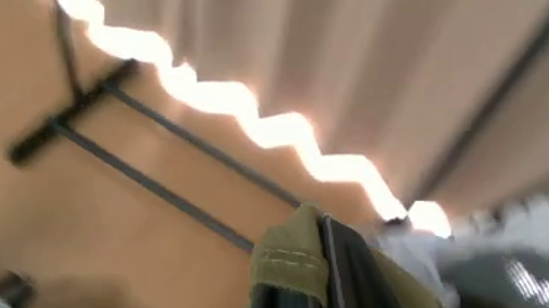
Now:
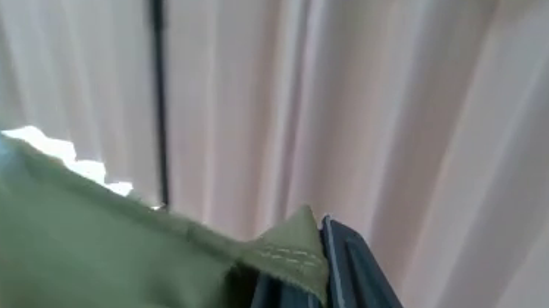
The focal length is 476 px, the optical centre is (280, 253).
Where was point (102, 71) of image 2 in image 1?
out of view
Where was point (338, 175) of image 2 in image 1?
out of view
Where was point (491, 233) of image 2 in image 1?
out of view
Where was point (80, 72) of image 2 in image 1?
out of view
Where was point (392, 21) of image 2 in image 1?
out of view
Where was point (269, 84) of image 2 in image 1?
out of view
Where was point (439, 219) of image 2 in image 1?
out of view
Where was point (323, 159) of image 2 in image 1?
out of view
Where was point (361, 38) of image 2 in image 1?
out of view
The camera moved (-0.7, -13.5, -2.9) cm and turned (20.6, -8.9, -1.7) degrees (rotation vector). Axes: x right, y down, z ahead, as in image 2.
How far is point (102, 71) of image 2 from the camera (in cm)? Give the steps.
Match in image 1: out of view, so can't triangulate
Depth ≈ 119.4 cm
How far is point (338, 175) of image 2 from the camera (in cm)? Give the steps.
Match in image 1: out of view, so can't triangulate
Depth ≈ 95.7 cm
